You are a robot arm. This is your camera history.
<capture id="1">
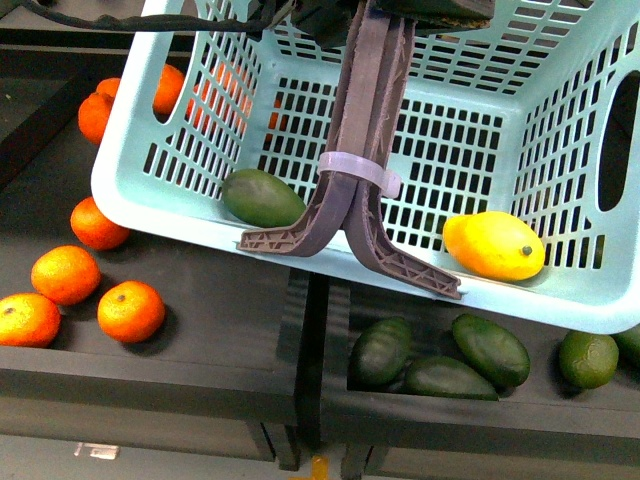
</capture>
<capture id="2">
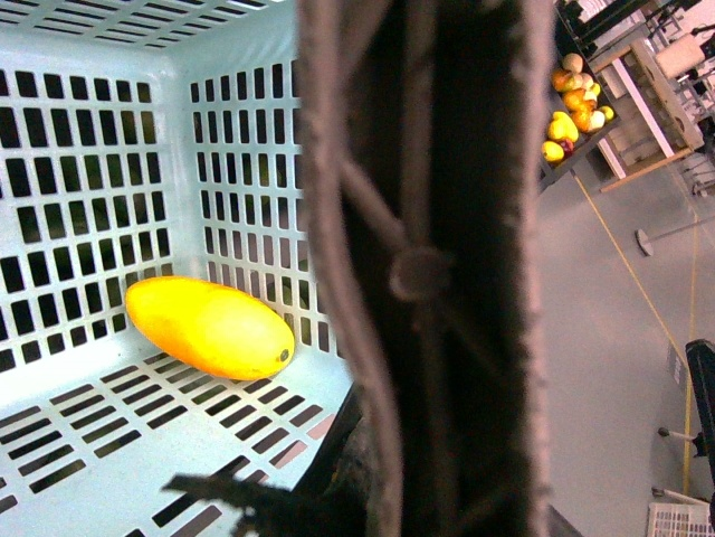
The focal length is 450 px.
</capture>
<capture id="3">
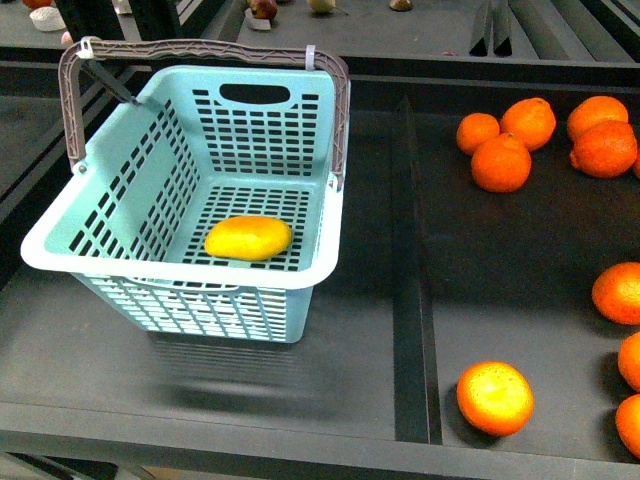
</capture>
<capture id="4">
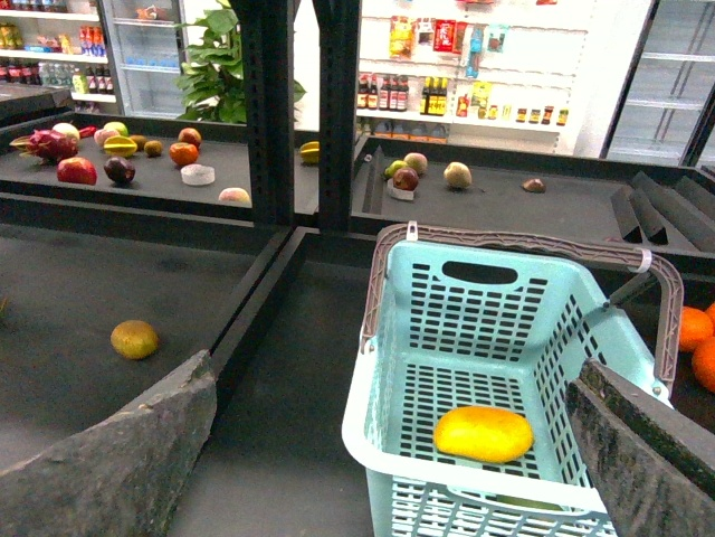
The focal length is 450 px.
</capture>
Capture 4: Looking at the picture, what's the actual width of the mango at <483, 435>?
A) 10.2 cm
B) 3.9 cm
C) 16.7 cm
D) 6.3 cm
D
